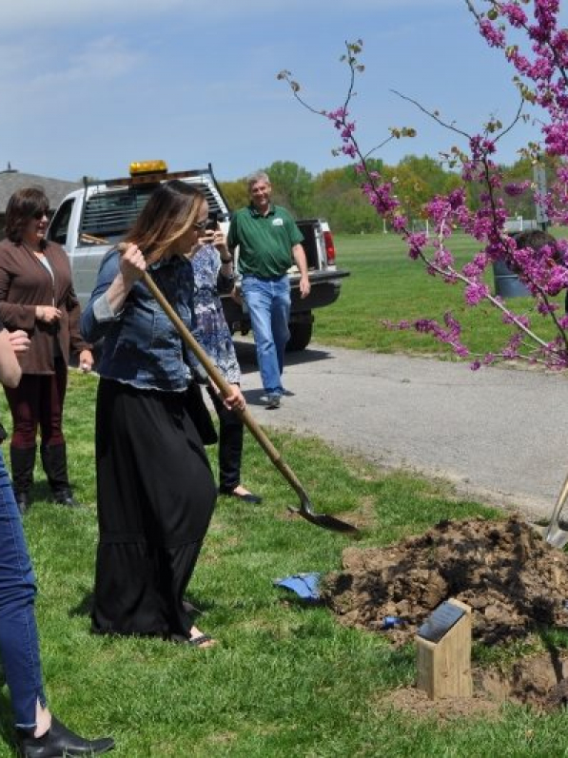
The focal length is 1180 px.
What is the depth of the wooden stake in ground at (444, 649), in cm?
423.0
